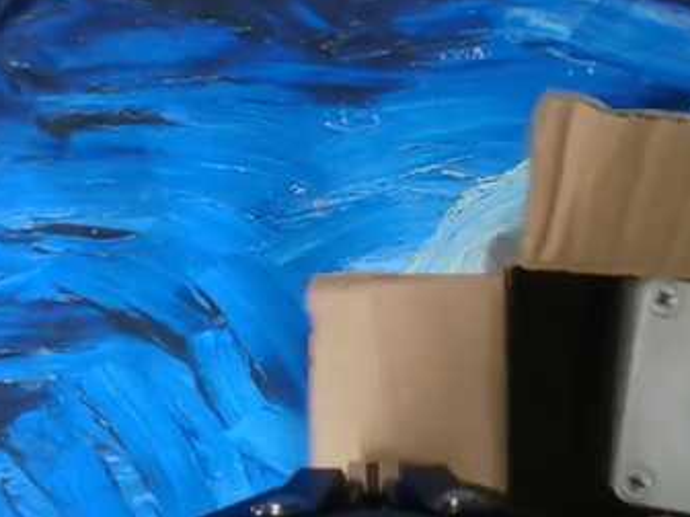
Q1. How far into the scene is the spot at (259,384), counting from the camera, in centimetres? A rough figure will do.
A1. Maybe 40 centimetres.

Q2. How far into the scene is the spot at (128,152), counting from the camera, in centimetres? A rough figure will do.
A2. Maybe 40 centimetres.

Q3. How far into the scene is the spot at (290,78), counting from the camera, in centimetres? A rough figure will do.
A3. Maybe 39 centimetres.

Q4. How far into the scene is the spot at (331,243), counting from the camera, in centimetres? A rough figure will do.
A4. Maybe 39 centimetres.

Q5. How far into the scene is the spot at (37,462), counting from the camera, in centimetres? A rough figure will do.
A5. Maybe 41 centimetres.

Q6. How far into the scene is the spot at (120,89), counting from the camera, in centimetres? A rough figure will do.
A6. Maybe 40 centimetres.

